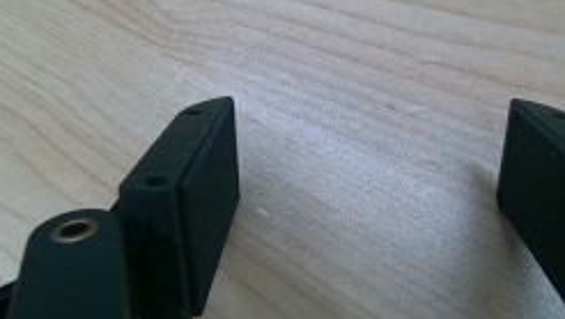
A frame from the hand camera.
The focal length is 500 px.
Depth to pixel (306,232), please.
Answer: 10cm
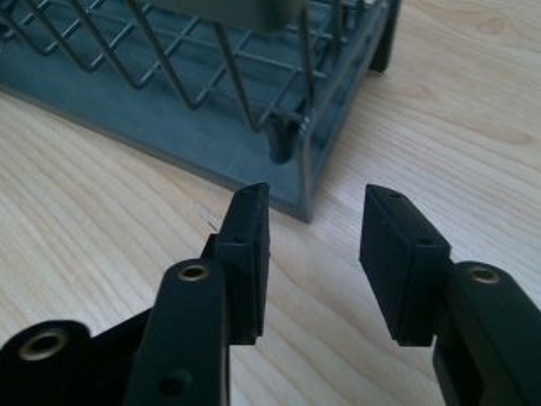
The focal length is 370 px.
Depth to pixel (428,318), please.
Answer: 8cm
